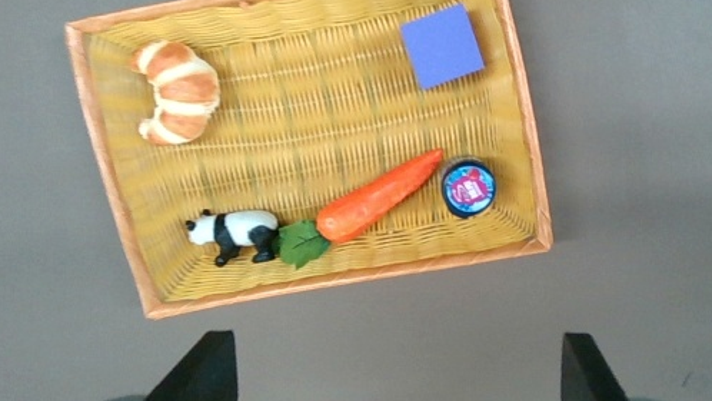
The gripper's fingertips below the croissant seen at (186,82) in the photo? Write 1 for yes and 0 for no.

1.

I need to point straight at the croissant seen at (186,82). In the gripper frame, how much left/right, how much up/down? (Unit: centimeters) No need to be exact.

The gripper should go 22cm to the left and 10cm up.

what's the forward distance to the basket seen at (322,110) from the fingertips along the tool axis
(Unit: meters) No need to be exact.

Approx. 0.40m.

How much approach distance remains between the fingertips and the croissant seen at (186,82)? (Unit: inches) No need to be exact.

About 14in.

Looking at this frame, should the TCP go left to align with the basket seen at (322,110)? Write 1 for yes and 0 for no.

1

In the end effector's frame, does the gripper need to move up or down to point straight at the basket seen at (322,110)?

In the end effector's frame, the vertical direction toward the basket seen at (322,110) is up.

